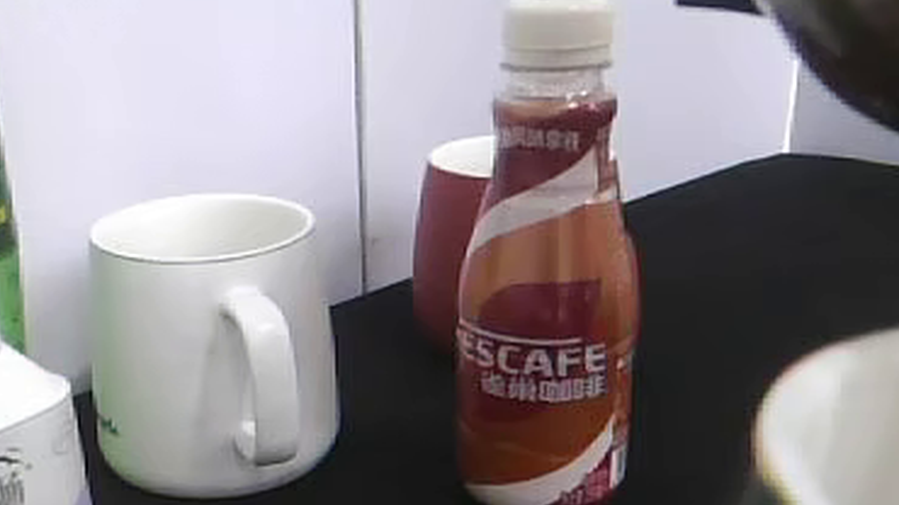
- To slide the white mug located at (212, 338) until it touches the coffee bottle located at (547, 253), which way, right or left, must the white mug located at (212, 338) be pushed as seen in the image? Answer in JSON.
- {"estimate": "right"}
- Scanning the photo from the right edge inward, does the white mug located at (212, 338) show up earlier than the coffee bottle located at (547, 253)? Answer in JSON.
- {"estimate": "no"}
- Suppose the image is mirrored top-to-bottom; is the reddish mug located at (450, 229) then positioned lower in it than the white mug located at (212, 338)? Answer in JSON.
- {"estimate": "yes"}
